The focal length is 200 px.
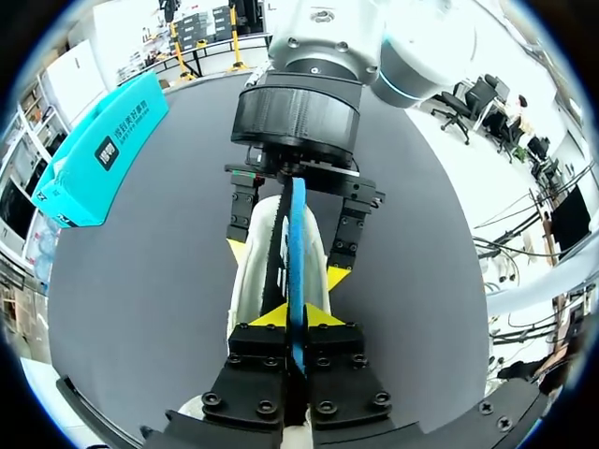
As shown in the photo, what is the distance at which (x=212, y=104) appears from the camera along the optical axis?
1.351 ft

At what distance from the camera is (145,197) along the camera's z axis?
274mm

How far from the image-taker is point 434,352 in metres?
0.17

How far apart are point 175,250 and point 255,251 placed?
0.17 m

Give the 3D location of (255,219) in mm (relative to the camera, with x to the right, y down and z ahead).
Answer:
(-28, -7, 132)

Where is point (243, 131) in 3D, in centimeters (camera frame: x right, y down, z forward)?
(-2.6, -4.6, 8.3)

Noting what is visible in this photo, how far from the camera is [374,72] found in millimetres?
113

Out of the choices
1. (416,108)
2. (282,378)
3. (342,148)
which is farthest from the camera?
(416,108)

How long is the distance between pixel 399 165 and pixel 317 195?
0.17m

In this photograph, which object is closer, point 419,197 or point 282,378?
point 282,378

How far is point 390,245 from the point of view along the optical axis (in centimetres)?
24.4

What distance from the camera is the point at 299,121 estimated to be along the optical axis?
0.08 meters

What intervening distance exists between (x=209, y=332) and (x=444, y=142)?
2.53m

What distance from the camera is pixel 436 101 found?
2.23 metres

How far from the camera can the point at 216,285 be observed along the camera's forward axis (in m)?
0.22

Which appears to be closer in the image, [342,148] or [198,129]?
[342,148]

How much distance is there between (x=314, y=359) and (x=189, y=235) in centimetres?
24.0

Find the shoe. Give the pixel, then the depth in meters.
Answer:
[248,291], 0.140 meters
